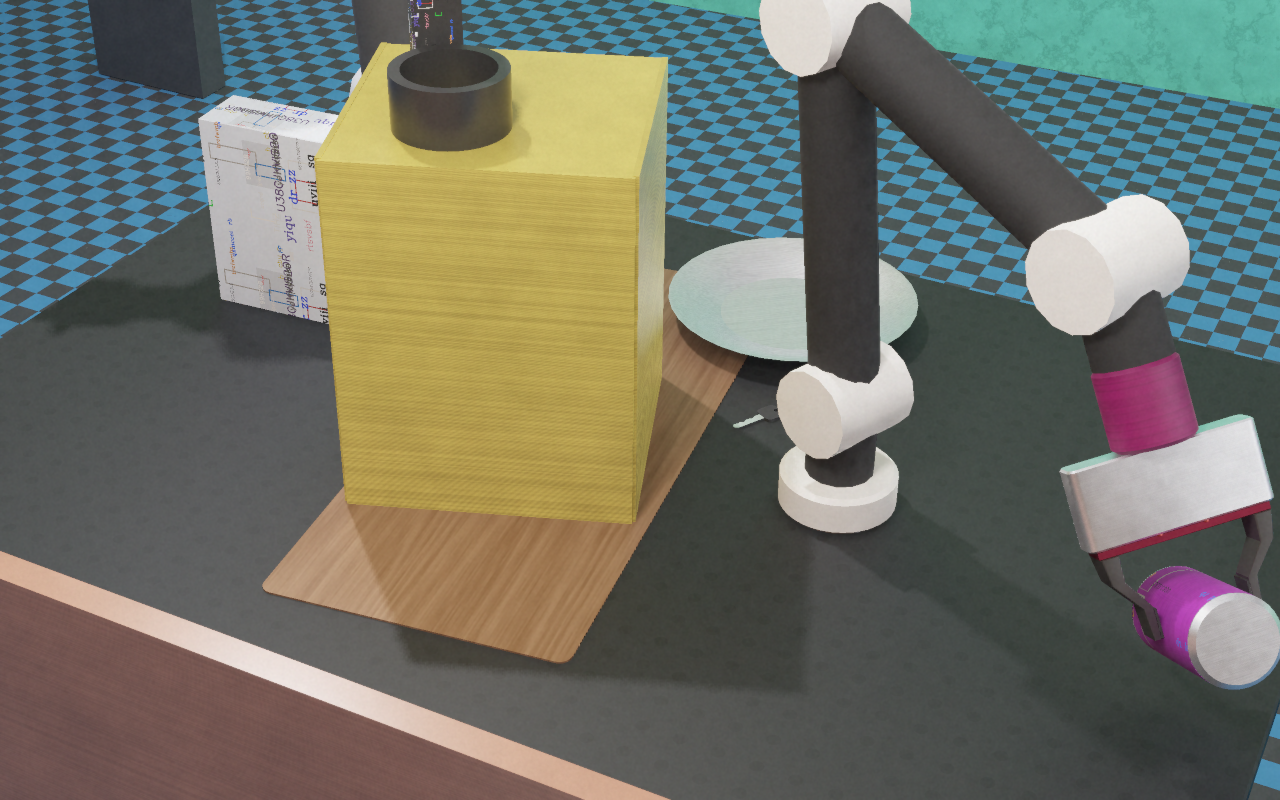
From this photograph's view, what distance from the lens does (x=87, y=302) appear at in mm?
1873

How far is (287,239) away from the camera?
1.81m

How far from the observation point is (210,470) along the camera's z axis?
1.63m

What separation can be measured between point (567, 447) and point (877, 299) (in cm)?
27.7

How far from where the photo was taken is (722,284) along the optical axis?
6.225ft

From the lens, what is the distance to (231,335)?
1.82 meters

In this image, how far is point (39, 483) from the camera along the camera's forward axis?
161.3 centimetres

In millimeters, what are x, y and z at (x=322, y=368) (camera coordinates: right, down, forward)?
(-298, -30, 1774)

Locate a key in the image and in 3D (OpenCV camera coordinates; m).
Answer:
(760, 416), at (0.109, 0.015, 1.708)

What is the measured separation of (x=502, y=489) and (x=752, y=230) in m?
2.31

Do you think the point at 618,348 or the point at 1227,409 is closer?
the point at 618,348

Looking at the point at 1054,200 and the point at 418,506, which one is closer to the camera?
the point at 1054,200

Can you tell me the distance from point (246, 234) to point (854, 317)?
0.65m

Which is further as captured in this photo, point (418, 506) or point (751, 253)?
point (751, 253)

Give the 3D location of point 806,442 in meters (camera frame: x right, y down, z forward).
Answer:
(0.136, 0.035, 1.540)

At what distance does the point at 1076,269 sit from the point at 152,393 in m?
0.88

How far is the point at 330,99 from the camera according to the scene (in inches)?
170.78

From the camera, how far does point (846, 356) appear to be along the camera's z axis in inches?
58.98

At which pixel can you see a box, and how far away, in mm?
[266, 204], 1795 mm
